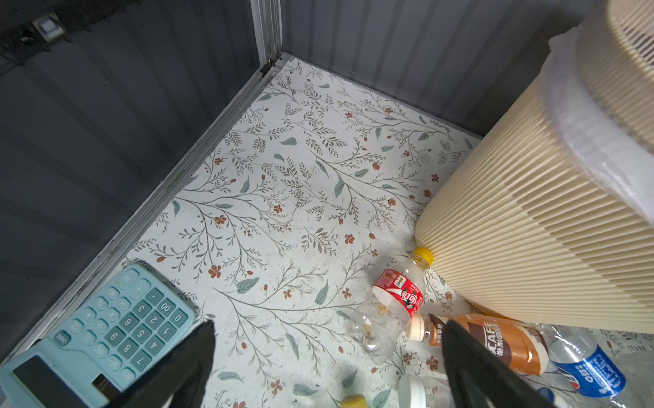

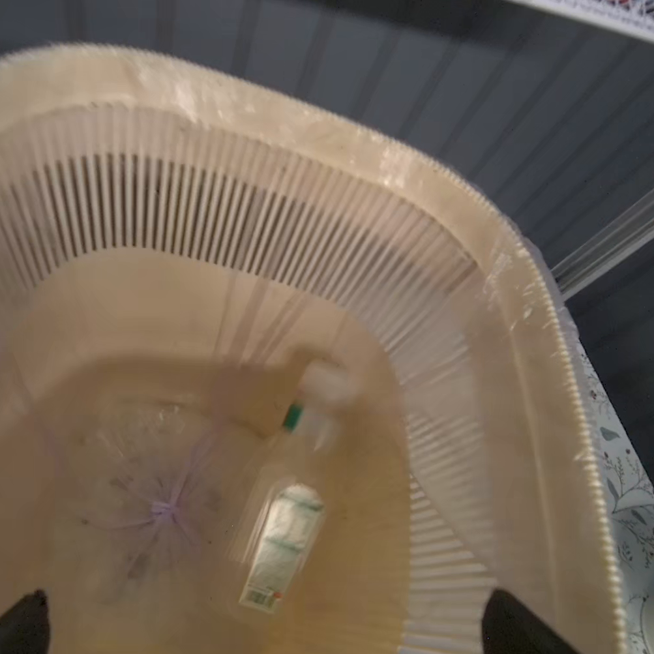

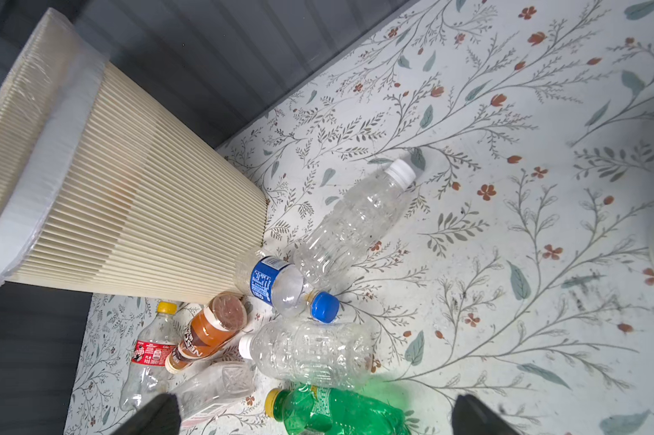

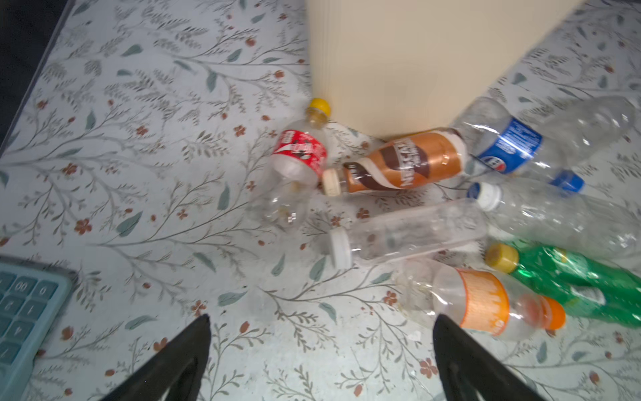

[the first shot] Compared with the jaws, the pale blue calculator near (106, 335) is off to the left.
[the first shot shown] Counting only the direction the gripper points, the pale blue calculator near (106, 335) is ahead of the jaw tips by 4.6 in.
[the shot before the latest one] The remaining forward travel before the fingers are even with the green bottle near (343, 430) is 4.0 in.
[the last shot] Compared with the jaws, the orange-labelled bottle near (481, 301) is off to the right.
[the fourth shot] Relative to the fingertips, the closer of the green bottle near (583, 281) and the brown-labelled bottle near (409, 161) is the brown-labelled bottle.
